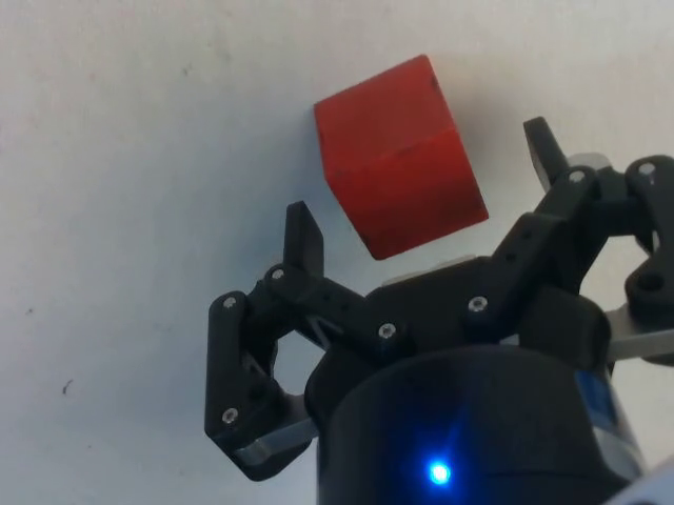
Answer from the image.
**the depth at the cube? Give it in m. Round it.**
0.22m.

